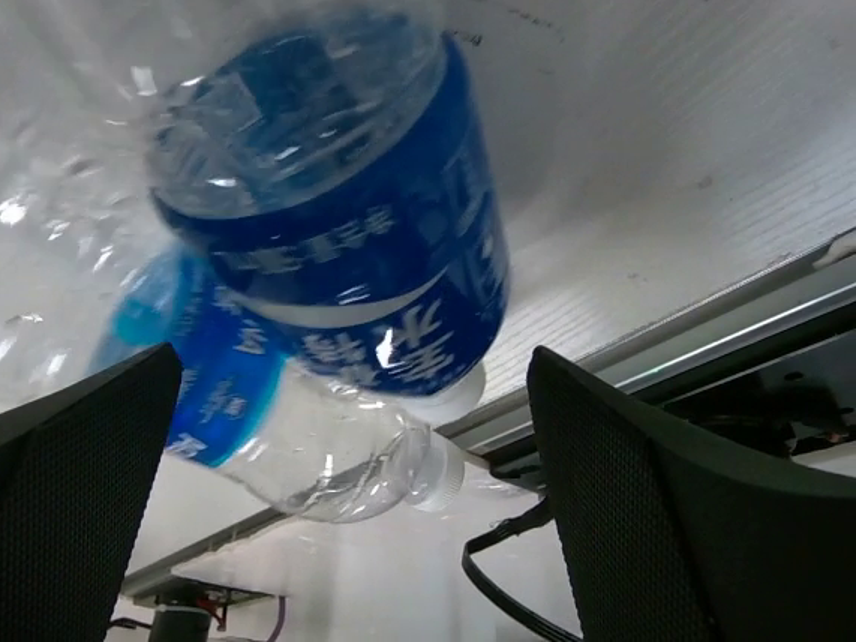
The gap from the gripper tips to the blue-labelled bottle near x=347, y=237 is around 45 mm.
